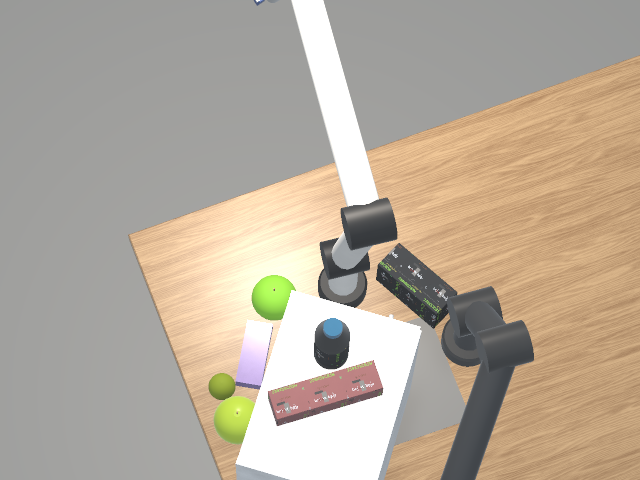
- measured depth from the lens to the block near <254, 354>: 11.9 ft.
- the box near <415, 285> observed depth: 11.9 ft.
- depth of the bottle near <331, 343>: 10.5 ft.
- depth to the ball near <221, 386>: 11.7 ft.
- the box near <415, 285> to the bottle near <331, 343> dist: 1.5 ft.
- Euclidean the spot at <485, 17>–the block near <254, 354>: 4.7 ft.
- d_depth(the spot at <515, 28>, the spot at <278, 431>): 4.9 ft.
